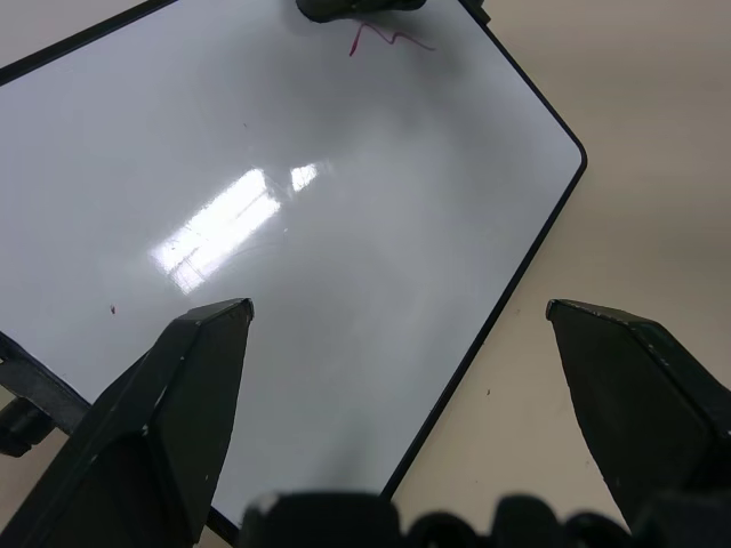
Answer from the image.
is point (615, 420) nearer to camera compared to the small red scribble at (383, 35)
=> yes
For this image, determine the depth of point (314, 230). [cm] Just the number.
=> 19.1
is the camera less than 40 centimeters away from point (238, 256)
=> yes
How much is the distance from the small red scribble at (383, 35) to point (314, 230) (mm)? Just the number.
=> 118
